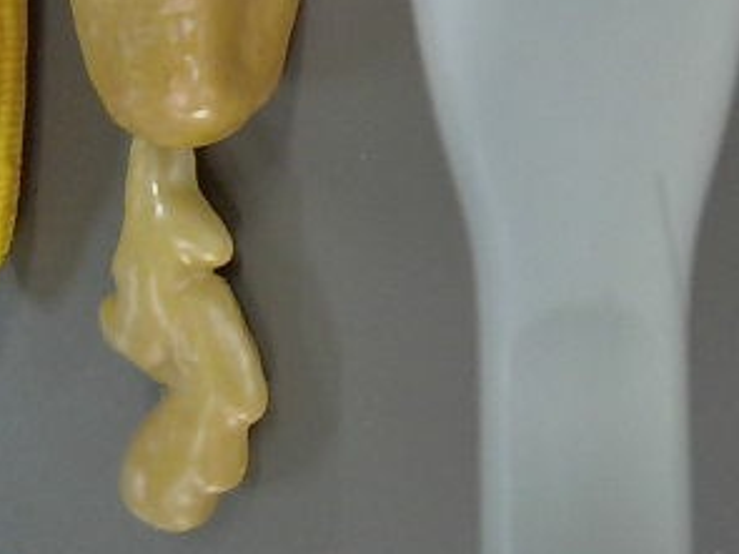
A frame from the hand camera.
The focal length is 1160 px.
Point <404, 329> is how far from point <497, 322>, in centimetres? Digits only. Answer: 21.9
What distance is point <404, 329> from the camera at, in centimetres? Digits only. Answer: 36.1
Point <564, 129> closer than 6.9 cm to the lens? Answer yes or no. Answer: no
